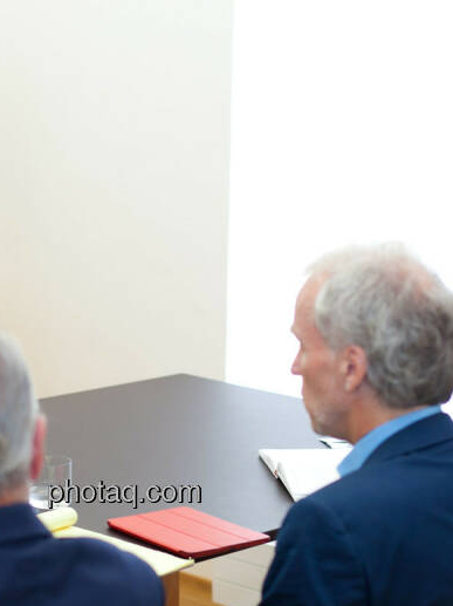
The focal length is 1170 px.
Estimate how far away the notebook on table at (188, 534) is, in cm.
212.3
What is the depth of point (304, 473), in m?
2.461
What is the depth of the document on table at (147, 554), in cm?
207.6
